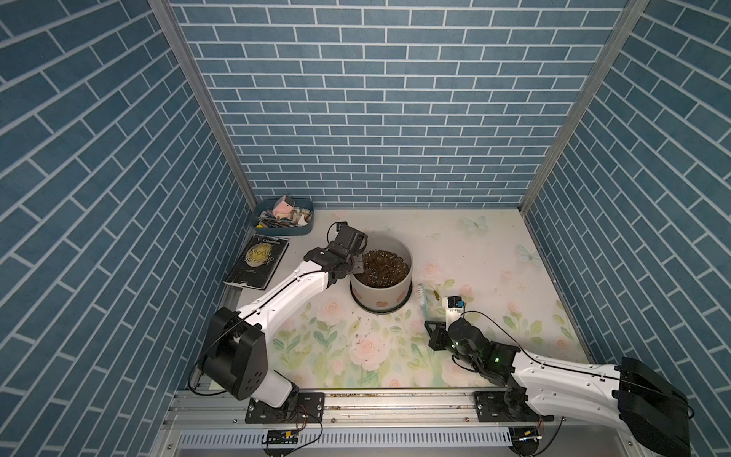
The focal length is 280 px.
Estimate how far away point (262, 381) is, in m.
0.475
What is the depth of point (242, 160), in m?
1.079
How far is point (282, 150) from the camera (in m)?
1.048
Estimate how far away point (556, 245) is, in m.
1.053
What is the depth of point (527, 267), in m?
1.064
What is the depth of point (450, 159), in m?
1.069
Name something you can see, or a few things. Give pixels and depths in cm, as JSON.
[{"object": "white ceramic pot with soil", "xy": [386, 282], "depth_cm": 88.5}, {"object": "black book gold cover", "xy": [256, 266], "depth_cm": 101.9}, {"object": "teal stationery tray", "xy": [272, 218], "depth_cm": 114.8}, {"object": "aluminium front rail", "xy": [407, 421], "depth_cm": 74.1}]
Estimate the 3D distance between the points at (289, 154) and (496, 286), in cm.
90.5
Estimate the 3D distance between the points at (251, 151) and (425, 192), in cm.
70.2
